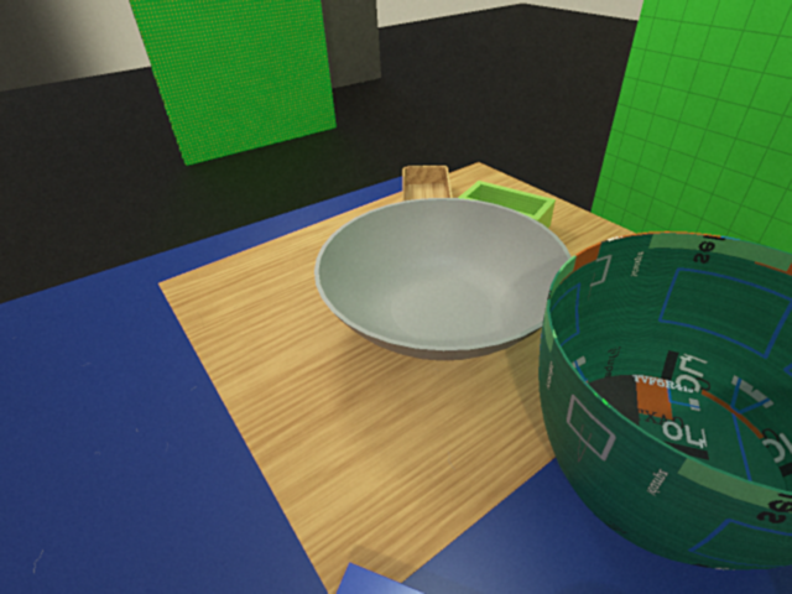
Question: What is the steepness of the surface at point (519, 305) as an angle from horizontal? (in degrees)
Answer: 37°

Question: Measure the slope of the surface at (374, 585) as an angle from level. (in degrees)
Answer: 0°

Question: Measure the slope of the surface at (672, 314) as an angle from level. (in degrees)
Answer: 78°

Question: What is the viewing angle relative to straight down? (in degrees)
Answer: 50°

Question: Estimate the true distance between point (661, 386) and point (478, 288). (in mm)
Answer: 148 millimetres

